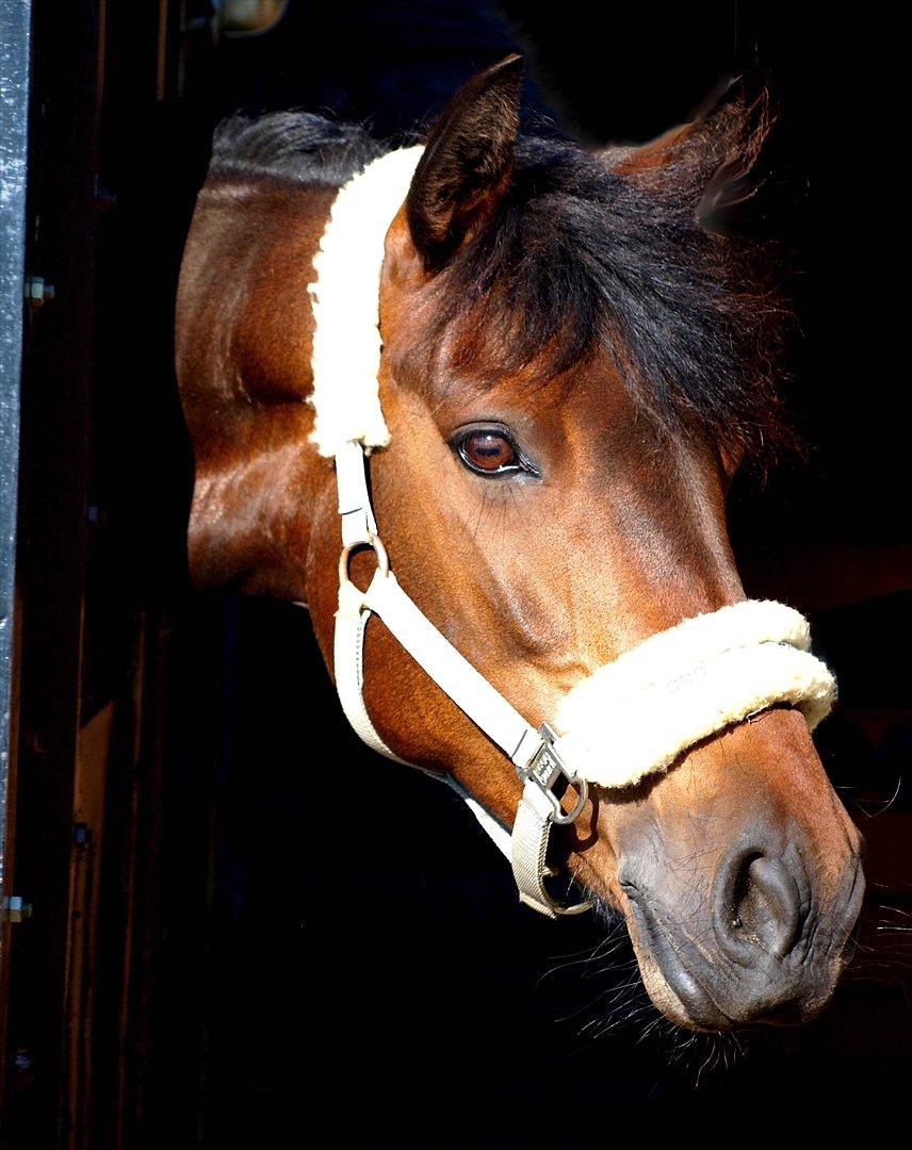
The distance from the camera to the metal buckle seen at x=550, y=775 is 1.009 m.
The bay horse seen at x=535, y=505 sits 1.019 m from the camera.
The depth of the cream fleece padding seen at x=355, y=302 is 1.091 m.
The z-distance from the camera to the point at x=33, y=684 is 1.022 m.
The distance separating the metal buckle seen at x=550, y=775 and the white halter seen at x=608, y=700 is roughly 0.068 m.
